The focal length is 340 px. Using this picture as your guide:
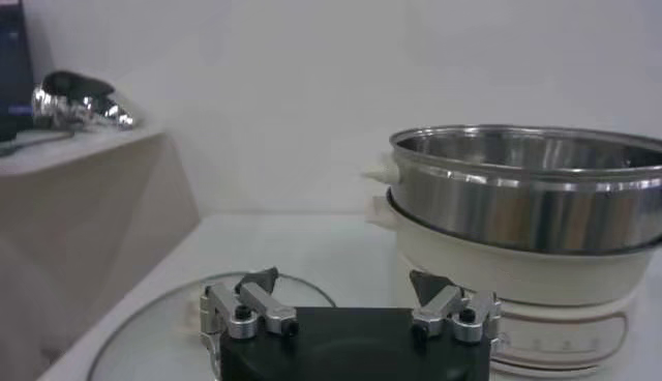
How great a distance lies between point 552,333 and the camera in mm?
305

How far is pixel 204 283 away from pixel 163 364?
154mm

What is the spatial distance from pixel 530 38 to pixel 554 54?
0.058 meters

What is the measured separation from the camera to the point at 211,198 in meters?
0.794

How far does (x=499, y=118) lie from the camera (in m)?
0.691

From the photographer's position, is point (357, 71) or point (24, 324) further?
point (24, 324)

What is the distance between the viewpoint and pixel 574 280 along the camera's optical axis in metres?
0.287

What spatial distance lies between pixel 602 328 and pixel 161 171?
81.4cm

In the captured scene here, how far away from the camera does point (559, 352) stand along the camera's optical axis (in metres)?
0.311

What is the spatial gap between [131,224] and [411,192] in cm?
74.8

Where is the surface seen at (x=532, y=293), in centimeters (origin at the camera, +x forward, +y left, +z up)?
(30.1, -17.8, -9.0)

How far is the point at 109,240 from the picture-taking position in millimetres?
852

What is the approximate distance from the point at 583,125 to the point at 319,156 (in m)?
0.547

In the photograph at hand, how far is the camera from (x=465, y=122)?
69.8 cm

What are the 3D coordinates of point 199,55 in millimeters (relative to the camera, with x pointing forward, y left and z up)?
(693, 274, 279)

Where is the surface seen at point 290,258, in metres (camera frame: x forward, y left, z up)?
(0.589, 0.074, -0.114)

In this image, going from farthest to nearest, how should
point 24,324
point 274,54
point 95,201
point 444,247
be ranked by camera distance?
point 24,324, point 95,201, point 274,54, point 444,247

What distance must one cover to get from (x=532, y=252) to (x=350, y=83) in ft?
1.656

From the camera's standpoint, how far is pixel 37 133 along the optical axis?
623 millimetres

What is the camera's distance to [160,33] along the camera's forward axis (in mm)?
685

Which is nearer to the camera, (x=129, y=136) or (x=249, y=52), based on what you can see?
(x=129, y=136)

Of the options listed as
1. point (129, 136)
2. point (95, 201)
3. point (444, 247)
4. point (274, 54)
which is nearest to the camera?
point (444, 247)

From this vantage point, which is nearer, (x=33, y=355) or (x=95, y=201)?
(x=95, y=201)
